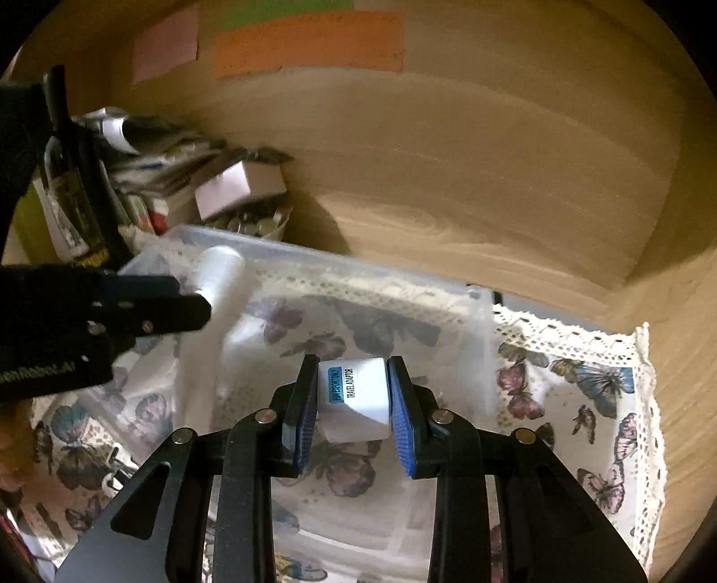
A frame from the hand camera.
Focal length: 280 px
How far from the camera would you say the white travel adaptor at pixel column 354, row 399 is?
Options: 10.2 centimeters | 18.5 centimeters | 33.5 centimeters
10.2 centimeters
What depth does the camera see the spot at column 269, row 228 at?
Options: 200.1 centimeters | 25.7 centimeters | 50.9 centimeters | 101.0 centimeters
25.7 centimeters
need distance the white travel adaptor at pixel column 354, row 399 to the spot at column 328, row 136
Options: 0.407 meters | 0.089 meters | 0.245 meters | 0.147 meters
0.245 meters
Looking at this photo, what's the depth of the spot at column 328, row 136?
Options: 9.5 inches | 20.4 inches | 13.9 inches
9.5 inches
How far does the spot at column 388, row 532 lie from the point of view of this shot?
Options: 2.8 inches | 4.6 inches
4.6 inches
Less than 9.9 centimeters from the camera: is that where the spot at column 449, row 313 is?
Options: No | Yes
No
